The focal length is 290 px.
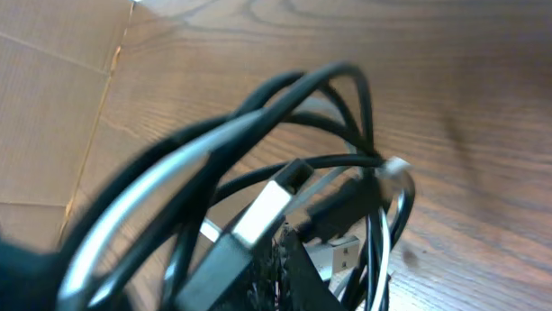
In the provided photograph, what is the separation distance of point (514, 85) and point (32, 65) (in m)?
0.902

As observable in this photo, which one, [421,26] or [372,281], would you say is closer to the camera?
[372,281]

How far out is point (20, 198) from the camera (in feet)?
2.334

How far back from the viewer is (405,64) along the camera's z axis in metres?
0.274

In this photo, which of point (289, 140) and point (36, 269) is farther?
point (289, 140)

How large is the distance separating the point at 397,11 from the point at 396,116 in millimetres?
110

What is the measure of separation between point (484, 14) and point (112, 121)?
758mm

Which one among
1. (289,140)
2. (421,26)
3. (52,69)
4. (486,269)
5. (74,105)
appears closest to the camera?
(486,269)

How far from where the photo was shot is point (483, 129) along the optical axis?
0.226 metres

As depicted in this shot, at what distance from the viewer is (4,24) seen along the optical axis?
63.1 centimetres

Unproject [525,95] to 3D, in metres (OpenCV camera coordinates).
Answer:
(0.180, -0.044, 0.214)

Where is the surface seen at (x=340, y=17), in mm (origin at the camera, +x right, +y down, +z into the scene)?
(74, -157, 332)

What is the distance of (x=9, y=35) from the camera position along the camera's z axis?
2.099 feet

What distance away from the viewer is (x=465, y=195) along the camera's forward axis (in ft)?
0.737

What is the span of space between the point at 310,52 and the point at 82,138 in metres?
0.715

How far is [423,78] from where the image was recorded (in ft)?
0.857

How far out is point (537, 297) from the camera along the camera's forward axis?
0.624 ft

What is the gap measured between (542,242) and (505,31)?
6.20 inches

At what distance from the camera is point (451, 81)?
24.6 centimetres

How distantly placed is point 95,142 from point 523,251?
86.3 centimetres

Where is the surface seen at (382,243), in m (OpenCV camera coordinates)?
(0.047, 0.039, 0.132)

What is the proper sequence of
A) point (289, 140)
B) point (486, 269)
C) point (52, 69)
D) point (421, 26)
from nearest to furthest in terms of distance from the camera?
point (486, 269)
point (421, 26)
point (289, 140)
point (52, 69)

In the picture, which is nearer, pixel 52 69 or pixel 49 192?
pixel 52 69
